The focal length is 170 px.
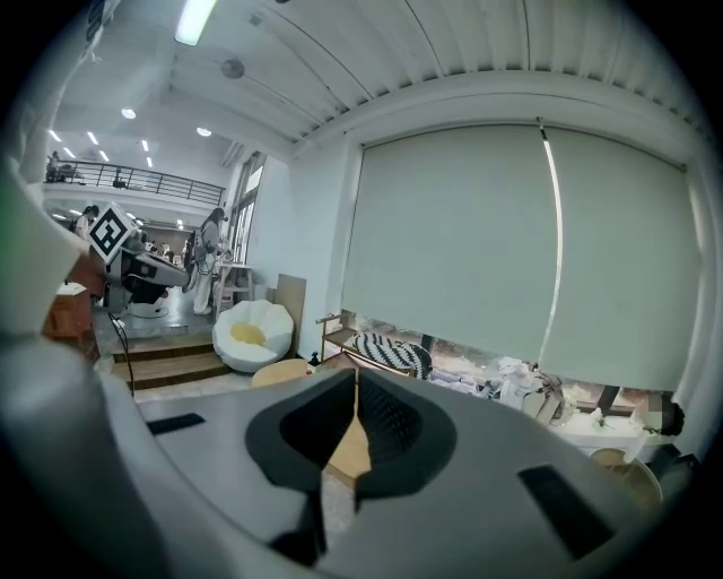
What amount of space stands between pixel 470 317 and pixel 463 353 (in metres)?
0.432

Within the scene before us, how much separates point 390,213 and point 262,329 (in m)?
1.844

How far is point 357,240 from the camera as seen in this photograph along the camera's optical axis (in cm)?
166.7

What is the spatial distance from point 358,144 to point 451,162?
3.442 ft

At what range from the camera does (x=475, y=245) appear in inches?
41.53

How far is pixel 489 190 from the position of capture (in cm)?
96.6

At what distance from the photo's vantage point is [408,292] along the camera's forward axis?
4.436 ft

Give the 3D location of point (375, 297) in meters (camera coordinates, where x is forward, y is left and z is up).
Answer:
(1.535, -0.141, -0.111)

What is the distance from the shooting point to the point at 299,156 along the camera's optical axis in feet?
6.556

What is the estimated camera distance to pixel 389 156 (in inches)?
56.91

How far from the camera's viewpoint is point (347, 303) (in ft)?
5.676

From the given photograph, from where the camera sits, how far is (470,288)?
1.076 m

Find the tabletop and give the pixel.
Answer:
(347, 454)

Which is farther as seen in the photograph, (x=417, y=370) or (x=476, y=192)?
(x=476, y=192)

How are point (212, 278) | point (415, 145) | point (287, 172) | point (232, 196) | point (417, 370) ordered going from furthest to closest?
point (232, 196)
point (212, 278)
point (287, 172)
point (415, 145)
point (417, 370)

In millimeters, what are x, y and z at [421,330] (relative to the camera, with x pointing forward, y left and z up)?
(1281, -489, -356)

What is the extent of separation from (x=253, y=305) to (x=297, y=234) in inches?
40.20

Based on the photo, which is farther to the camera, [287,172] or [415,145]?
[287,172]
